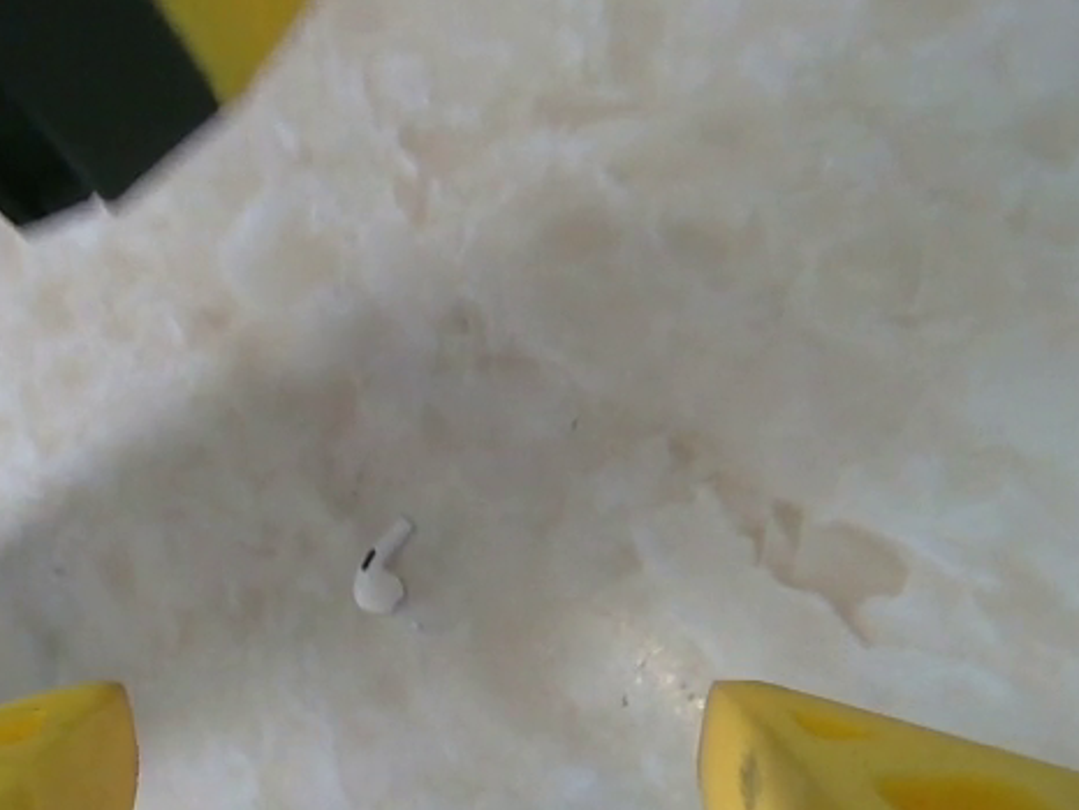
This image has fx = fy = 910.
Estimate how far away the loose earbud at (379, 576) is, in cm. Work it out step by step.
Physical size ≈ 2.8 cm
Opposite edges: (375, 614), (386, 529)
Size in the image = √((386 - 375)² + (614 - 529)²) = 86 px
Depth = focal length · physical size / size in the image = 910 · 2.8 / 86 = 29.6 cm
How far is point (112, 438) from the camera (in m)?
0.388
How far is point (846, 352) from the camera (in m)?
0.275
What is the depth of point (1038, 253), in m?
0.263
